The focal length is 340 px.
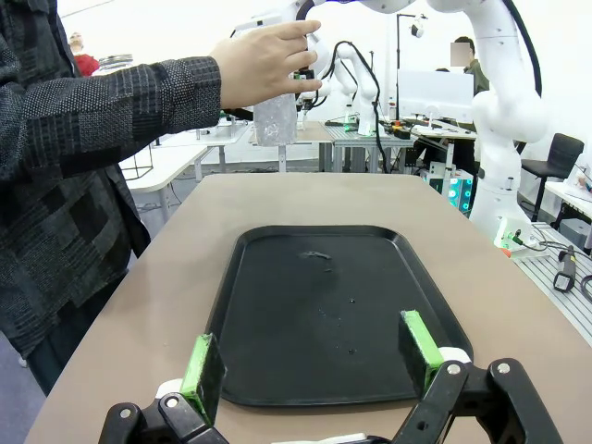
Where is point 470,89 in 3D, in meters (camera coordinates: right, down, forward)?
(1.231, -0.982, 2.017)

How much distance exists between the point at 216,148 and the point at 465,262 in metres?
3.310

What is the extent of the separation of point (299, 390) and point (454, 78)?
244.9 cm

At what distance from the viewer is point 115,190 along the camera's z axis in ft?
1.724

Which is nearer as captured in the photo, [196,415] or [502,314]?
[196,415]

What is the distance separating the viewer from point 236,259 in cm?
46.3

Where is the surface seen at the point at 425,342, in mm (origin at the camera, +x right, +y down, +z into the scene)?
(46, 41, 109)

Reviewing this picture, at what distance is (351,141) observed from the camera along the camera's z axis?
2169 millimetres

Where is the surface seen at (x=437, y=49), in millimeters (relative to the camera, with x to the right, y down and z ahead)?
(1528, -1928, 3048)

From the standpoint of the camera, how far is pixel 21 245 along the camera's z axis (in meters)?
0.309

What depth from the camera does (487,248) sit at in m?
0.508

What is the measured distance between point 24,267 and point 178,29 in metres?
3.505

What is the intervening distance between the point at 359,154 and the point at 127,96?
8.777 ft

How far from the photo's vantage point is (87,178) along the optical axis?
1.387 feet

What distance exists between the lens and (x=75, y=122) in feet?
0.835

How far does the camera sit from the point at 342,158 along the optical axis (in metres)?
2.785

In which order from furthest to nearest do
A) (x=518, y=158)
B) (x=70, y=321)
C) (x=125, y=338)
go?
(x=518, y=158) > (x=70, y=321) > (x=125, y=338)

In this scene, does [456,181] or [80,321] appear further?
[456,181]

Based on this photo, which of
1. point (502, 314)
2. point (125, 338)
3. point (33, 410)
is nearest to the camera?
point (125, 338)

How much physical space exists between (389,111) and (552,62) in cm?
178.6

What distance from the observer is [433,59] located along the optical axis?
3100mm

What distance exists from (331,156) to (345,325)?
2.593 meters

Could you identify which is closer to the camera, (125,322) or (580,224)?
(125,322)
